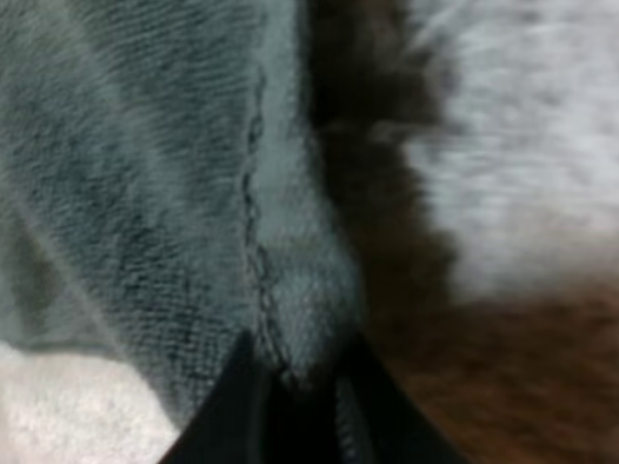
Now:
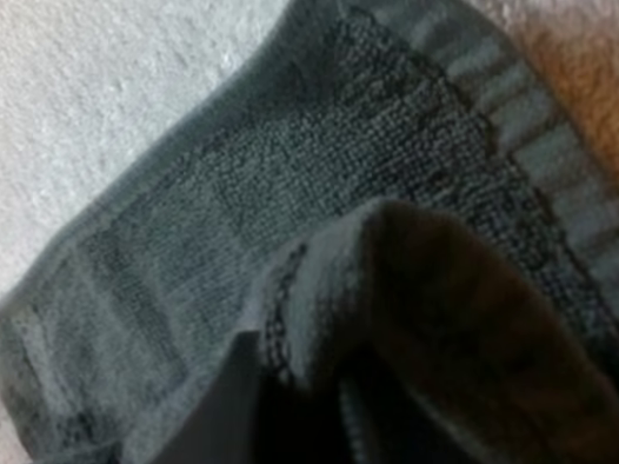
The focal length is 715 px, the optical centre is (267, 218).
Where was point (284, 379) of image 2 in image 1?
on the gripper
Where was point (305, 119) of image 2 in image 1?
out of view
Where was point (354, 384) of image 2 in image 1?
on the gripper
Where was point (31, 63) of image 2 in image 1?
out of view
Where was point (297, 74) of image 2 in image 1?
out of view
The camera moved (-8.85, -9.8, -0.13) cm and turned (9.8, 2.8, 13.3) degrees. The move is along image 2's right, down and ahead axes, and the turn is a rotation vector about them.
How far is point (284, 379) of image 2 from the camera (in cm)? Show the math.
In image 1: it moves with the camera, so can't triangulate
Depth: about 7.5 cm
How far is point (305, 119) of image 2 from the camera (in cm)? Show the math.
In image 1: out of view, so can't triangulate
Depth: about 12.8 cm
